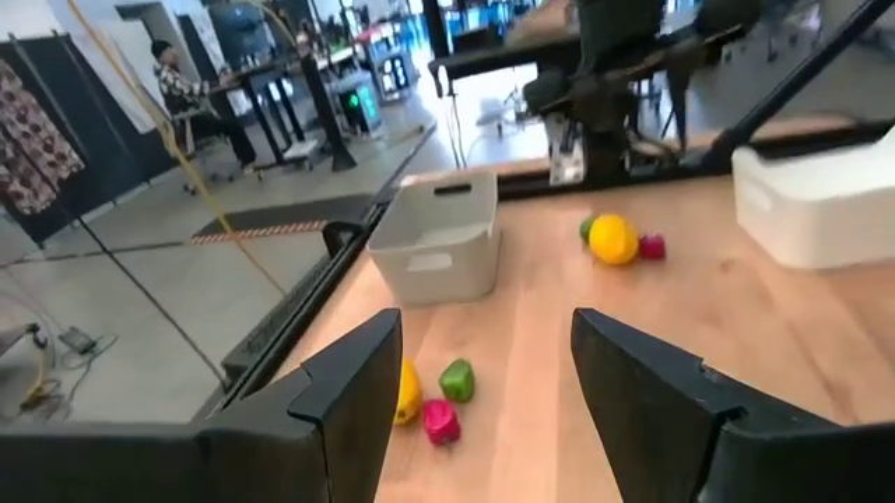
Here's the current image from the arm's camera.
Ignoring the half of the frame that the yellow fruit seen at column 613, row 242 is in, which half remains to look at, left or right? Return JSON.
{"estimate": "left"}
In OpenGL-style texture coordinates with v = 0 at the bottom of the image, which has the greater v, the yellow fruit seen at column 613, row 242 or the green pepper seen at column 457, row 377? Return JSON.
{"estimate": "the yellow fruit"}
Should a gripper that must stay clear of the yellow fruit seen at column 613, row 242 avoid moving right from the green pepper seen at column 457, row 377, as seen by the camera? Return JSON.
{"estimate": "yes"}
